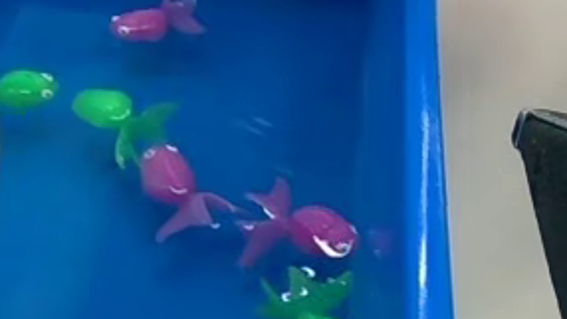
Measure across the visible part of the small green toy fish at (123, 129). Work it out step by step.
Real size ~ 3.3 cm
Edges: (81, 120), (166, 140)
Apparent size = sqrt((166 - 81)**2 + (140 - 120)**2) = 87 px
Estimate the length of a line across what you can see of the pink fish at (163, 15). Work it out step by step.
Real size ~ 3.5 cm
Edges: (111, 24), (193, 11)
Apparent size = sqrt((193 - 111)**2 + (24 - 11)**2) = 83 px
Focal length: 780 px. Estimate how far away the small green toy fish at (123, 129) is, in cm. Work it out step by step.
Distance = focal length * real size / apparent size = 780 * 3.3 / 87 = 29.6 cm
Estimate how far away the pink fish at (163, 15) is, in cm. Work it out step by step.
Distance = focal length * real size / apparent size = 780 * 3.5 / 83 = 32.9 cm
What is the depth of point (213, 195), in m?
0.256
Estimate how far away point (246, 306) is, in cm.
23.5
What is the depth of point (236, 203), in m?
0.260
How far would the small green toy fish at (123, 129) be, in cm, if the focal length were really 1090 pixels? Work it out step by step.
Distance = focal length * real size / apparent size = 1090 * 3.3 / 87 = 41.3 cm
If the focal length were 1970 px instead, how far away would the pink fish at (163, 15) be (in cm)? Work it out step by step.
Distance = focal length * real size / apparent size = 1970 * 3.5 / 83 = 83.1 cm
